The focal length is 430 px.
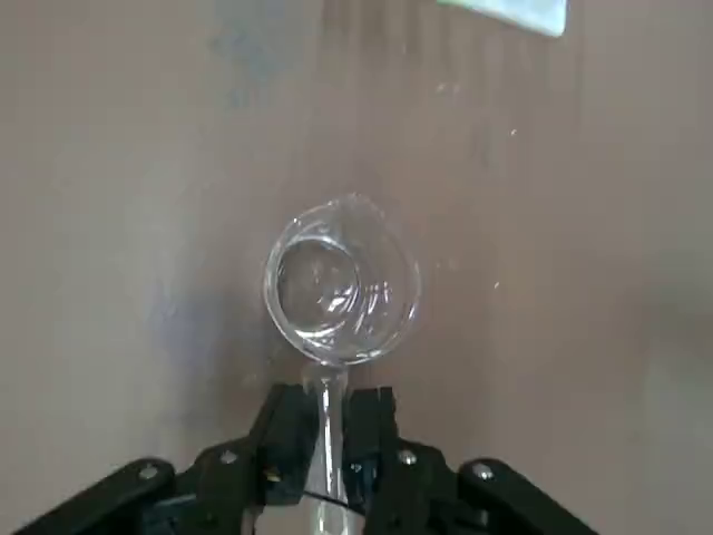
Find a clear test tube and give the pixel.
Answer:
(328, 415)

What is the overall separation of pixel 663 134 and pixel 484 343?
0.269 meters

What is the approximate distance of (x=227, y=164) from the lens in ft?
0.955

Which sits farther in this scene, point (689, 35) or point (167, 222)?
point (689, 35)

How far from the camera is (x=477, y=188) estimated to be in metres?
0.342

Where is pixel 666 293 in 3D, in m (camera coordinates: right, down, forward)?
(0.281, 0.020, 0.391)

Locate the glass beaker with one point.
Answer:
[340, 291]

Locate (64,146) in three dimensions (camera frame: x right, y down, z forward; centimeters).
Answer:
(-18.4, -7.8, 26.5)

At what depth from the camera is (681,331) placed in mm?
394

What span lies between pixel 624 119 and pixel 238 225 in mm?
351

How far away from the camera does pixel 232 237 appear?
0.290 m

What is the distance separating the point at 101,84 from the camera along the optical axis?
0.893ft

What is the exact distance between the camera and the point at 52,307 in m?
0.260

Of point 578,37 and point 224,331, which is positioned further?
point 578,37

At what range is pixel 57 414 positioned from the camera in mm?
258

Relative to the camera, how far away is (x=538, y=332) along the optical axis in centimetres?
35.2

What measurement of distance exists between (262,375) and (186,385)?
48 millimetres

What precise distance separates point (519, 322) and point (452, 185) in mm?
123

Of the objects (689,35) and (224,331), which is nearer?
(224,331)
